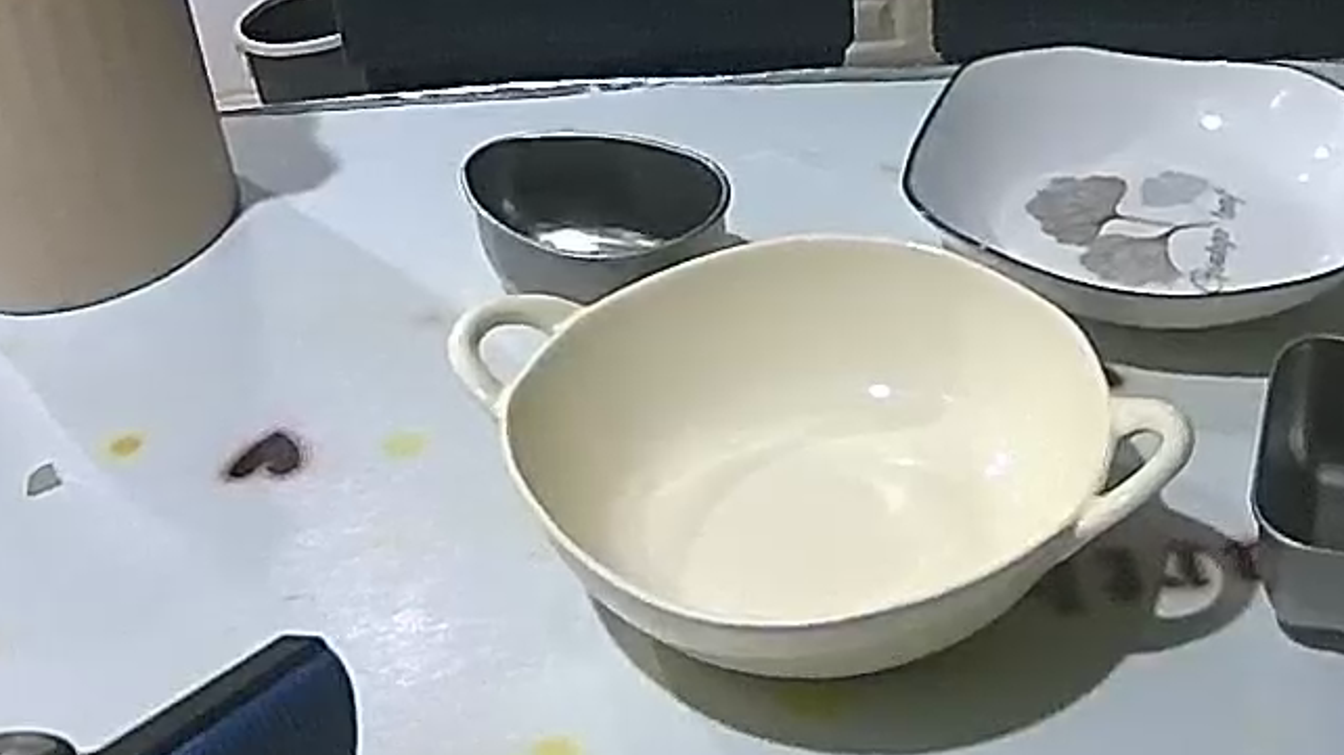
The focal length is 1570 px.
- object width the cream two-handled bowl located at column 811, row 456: 0.177 meters.
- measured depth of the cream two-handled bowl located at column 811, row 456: 0.526 meters.
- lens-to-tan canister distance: 0.549 meters.
